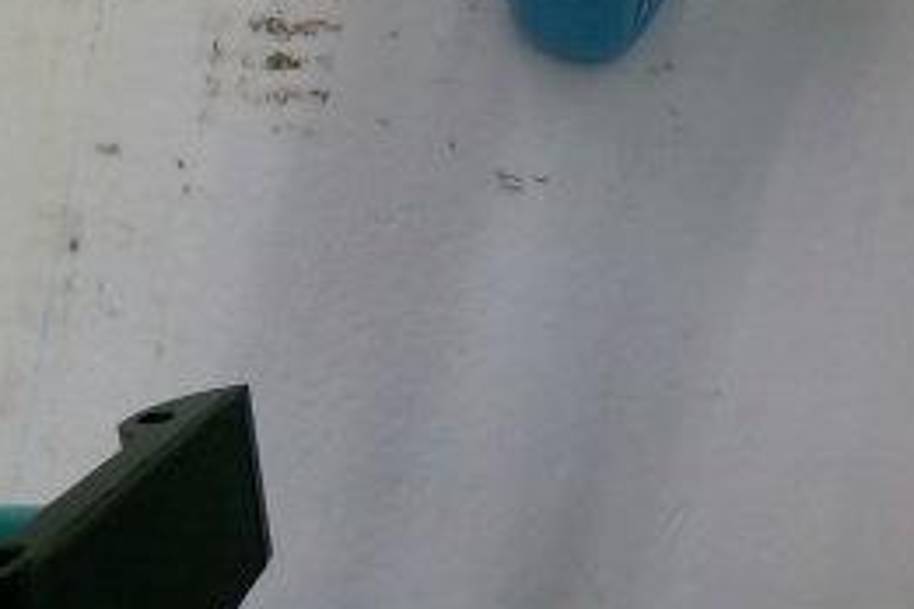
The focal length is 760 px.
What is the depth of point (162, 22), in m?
0.237
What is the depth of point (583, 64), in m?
0.235
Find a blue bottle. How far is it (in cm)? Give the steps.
Pixel: (579, 15)
Endpoints: (516, 19), (649, 19)
Span in the image = 649 - 516 = 133 px
True span: about 3.9 cm
Depth = focal length * true span / span in the image = 760 * 3.9 / 133 = 22.3 cm
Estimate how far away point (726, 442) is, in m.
0.233
